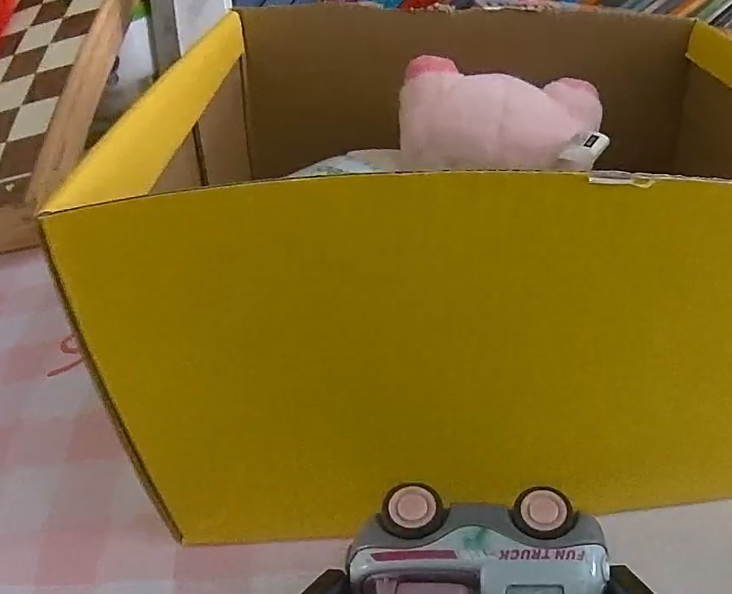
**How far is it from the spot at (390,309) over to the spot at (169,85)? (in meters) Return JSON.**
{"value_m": 0.117}

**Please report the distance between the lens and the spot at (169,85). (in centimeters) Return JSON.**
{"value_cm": 19.5}

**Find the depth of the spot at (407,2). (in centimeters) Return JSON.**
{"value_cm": 51.6}

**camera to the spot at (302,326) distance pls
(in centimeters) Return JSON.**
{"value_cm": 13.7}

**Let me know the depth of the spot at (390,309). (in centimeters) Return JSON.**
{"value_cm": 13.5}

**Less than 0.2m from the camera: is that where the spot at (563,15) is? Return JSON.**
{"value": false}

